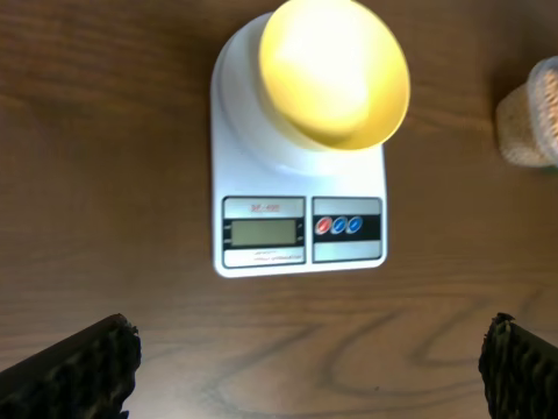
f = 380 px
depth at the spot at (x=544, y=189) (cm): 42.8
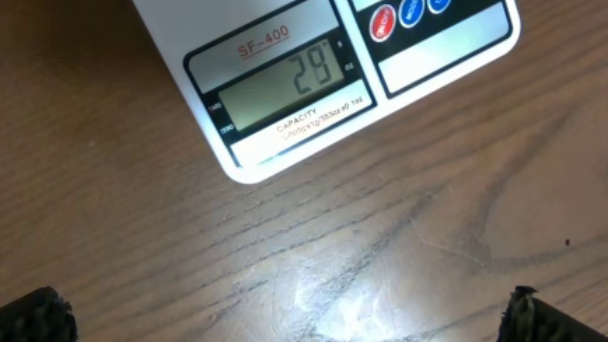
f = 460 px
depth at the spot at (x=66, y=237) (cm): 20.2
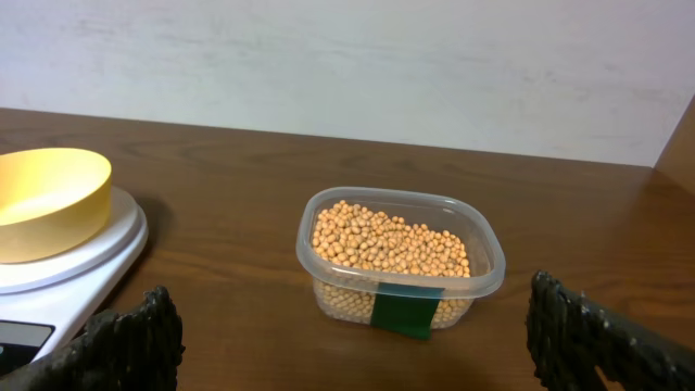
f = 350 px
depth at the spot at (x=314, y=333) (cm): 28.3
